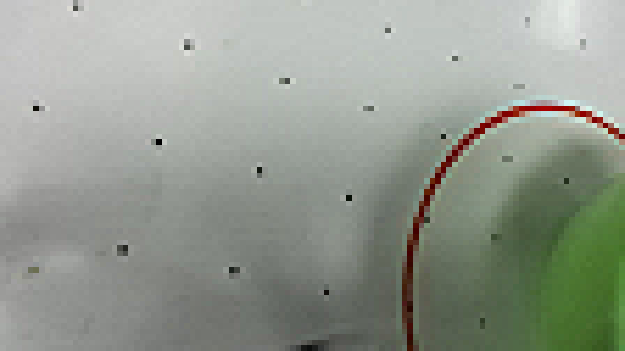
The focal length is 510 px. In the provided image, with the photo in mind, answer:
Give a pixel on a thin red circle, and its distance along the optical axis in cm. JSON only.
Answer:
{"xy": [460, 231], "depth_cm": 15.3}

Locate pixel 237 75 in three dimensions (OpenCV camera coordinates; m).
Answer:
(-0.020, -0.027, 0.135)

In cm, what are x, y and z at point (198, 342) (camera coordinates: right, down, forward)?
(-2.7, 4.0, 12.9)

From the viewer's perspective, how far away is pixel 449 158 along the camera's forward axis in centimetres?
15.2

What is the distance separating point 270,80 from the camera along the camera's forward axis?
0.451ft

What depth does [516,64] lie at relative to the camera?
6.47 inches

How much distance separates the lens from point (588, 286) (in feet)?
0.411

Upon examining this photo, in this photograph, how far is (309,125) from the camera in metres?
0.140

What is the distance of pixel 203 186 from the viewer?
5.14 inches

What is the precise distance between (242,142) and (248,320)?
45 millimetres

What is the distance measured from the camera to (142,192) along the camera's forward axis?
0.126 meters

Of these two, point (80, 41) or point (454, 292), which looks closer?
point (80, 41)

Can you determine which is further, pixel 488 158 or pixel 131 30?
pixel 488 158

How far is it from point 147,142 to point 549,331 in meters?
0.123

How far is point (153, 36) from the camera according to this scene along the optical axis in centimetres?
12.9

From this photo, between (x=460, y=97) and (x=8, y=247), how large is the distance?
125mm

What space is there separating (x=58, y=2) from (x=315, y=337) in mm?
104
